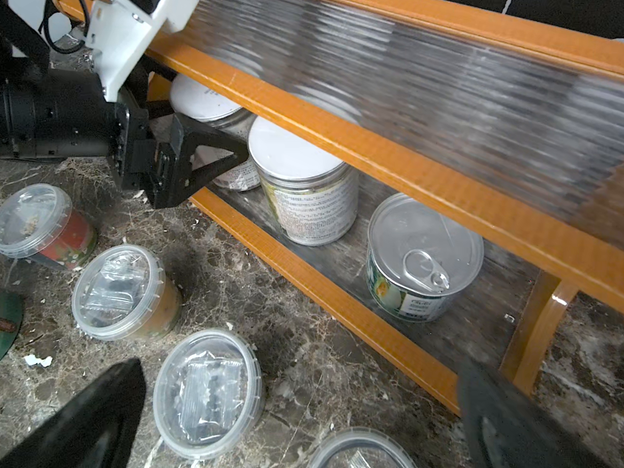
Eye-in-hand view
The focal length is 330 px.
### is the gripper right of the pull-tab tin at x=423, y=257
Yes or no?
No.

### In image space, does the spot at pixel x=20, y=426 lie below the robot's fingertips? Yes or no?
Yes.

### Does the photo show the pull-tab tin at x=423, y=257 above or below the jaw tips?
Above.

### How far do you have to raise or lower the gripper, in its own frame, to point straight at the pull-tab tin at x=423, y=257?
48 millimeters down.

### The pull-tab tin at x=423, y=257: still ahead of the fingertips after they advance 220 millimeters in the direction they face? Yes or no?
No.

